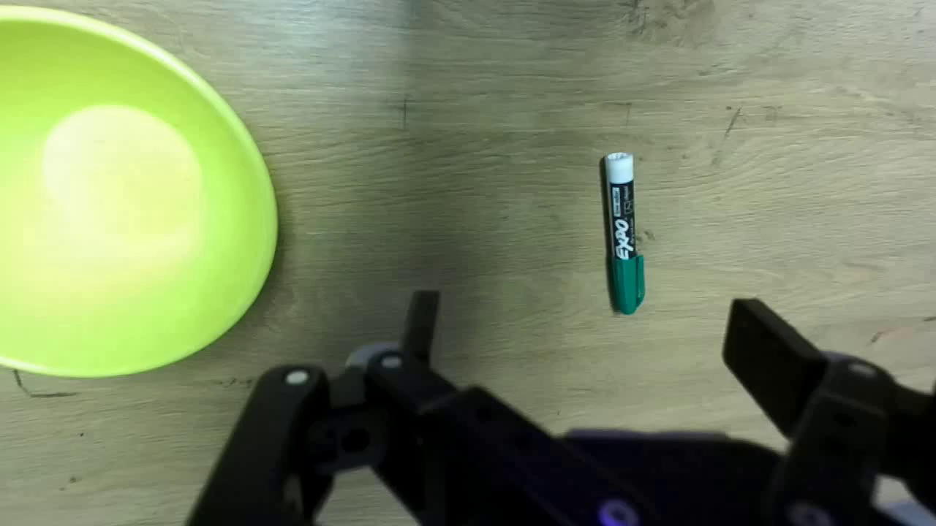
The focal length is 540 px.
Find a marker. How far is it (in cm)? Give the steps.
Position in the image: (629, 291)
Endpoints: (619, 152), (629, 313)
Size in the image = sqrt((629 - 619)^2 + (313 - 152)^2) = 161 px
Real size ≈ 11.9 cm
Distance from the camera = focal length * real size / size in the image = 540 * 11.9 / 161 = 39.9 cm
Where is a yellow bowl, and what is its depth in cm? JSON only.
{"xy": [137, 203], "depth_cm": 30.9}
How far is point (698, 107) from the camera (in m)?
0.37
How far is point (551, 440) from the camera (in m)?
0.09
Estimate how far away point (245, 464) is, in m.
0.09
